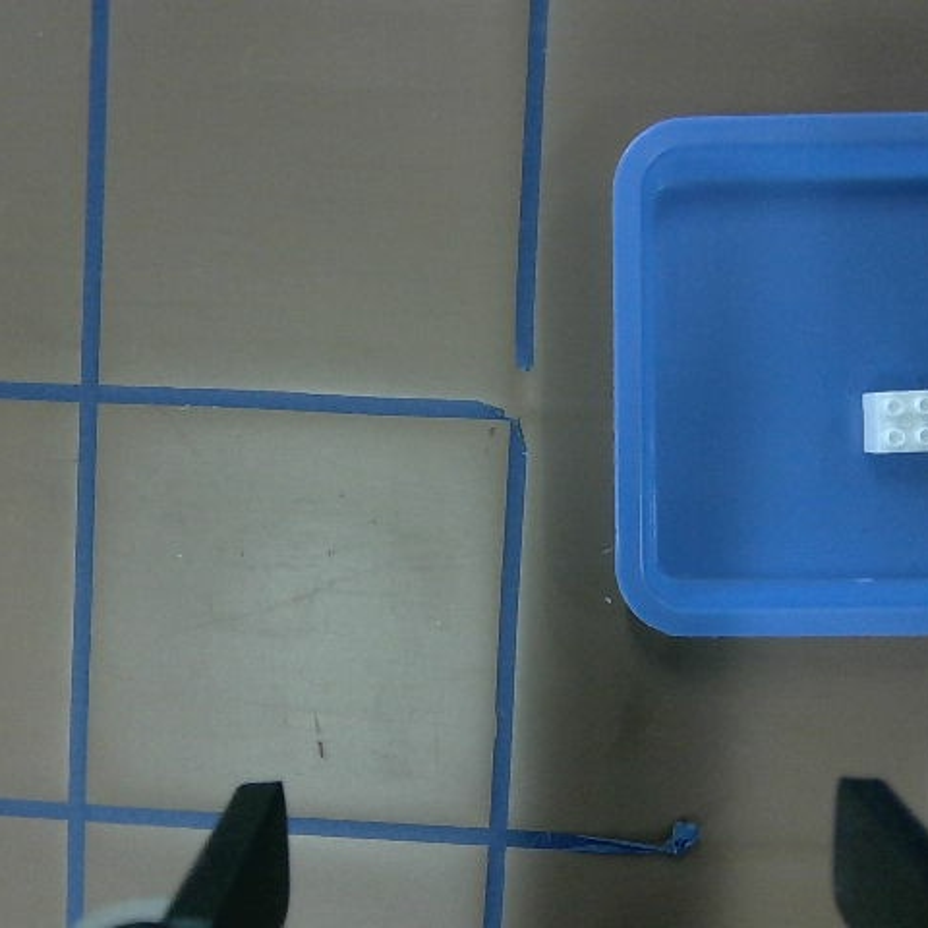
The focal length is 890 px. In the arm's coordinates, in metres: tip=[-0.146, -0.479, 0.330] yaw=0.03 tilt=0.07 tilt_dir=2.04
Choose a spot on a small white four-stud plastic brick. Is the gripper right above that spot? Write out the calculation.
Small white four-stud plastic brick: pixel (901, 416)
Spot straight below the gripper: (538, 546)
Error right in the picture ≈ 0.189 m
Error up in the picture ≈ 0.070 m
Picture right, in the arm's axes = (cos(yaw), sin(yaw)) = (cos(0.03), sin(0.03)) = (1.000, 0.030)
Picture up, in the arm's axes = (-sin(yaw), cos(yaw)) = (-0.030, 1.000)
Move = error right × picture right + error up × picture up = 0.189 × (1.000, 0.030) + 0.070 × (-0.030, 1.000) = (0.187, 0.076) m
New position = tip + move = (-0.146, -0.479) + (0.187, 0.076) = (0.041, -0.403) m
Length of the move = √(0.187² + 0.076²) = 0.202 m
Lined up (within 0.02 m)? 0.202 ≥ 0.02, so no
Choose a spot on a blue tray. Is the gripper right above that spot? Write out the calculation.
Blue tray: pixel (811, 261)
Spot straight below the gripper: (538, 546)
Error right in the picture ≈ 0.148 m
Error up in the picture ≈ 0.155 m
Picture right, in the arm's axes = (cos(yaw), sin(yaw)) = (cos(0.03), sin(0.03)) = (1.000, 0.030)
Picture up, in the arm's axes = (-sin(yaw), cos(yaw)) = (-0.030, 1.000)
Move = error right × picture right + error up × picture up = 0.148 × (1.000, 0.030) + 0.155 × (-0.030, 1.000) = (0.143, 0.159) m
New position = tip + move = (-0.146, -0.479) + (0.143, 0.159) = (-0.003, -0.320) m
Length of the move = √(0.143² + 0.159²) = 0.214 m
Lined up (within 0.02 m)? 0.214 ≥ 0.02, so no
